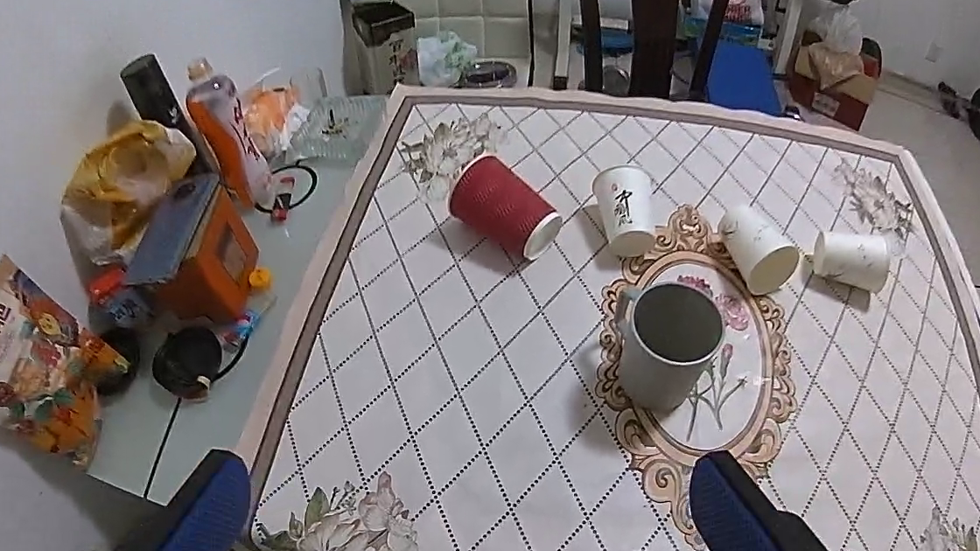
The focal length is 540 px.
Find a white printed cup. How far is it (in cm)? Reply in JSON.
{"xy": [625, 211], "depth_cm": 56.4}
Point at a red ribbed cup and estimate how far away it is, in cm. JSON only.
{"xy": [502, 220], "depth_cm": 57.2}
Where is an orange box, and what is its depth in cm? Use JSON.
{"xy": [203, 263], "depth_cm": 51.5}
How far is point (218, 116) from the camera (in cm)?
58.7
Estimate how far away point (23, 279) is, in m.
0.442
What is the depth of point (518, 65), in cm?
141.8
